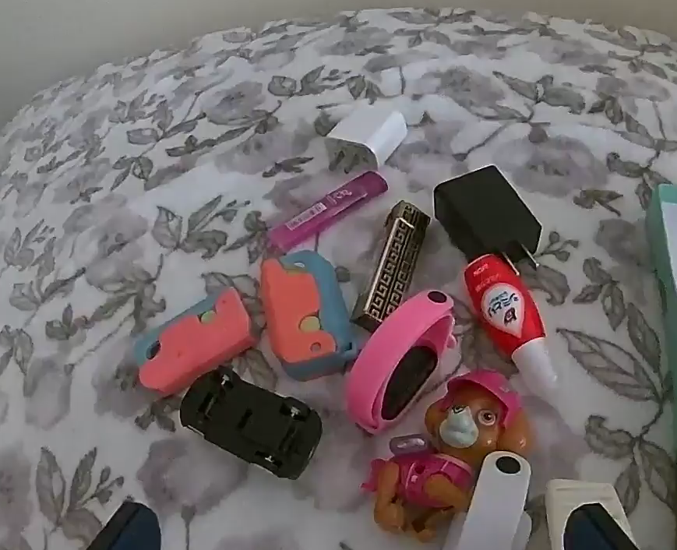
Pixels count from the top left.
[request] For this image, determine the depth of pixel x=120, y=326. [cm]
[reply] Close to 29.7 centimeters.
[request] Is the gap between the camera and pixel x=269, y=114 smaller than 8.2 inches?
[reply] no
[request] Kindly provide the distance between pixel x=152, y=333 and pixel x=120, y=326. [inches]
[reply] Looks like 2.0 inches.
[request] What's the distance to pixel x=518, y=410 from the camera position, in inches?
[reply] I'd estimate 7.2 inches.
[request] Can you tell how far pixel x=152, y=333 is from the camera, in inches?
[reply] I'd estimate 10.4 inches.
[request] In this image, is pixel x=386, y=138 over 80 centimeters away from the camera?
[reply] no
